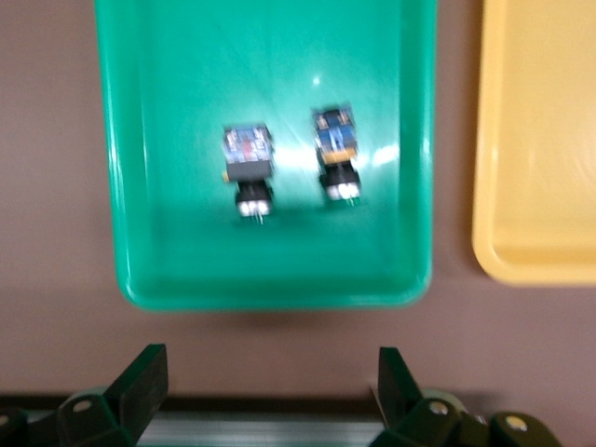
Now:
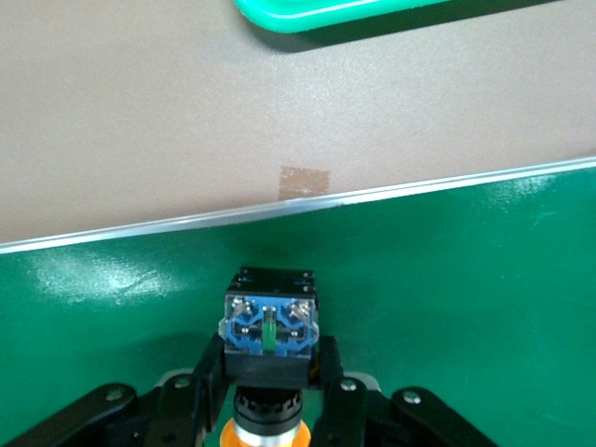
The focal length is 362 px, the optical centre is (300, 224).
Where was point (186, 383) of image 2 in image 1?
on the gripper
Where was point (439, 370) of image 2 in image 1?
out of view
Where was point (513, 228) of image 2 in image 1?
out of view
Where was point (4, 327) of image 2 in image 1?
out of view
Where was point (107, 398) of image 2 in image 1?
on the gripper
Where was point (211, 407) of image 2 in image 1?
on the gripper
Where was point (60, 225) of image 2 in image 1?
out of view
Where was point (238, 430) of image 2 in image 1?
out of view
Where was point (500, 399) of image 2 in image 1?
out of view
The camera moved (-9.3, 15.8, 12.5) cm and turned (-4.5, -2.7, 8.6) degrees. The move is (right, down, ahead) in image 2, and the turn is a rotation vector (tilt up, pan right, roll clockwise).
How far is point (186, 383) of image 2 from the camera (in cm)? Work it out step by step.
Match in image 1: it moves with the camera, so can't triangulate
Depth ~ 11.6 cm
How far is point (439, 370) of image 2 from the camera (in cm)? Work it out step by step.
Match in image 1: out of view, so can't triangulate
Depth ~ 16.0 cm
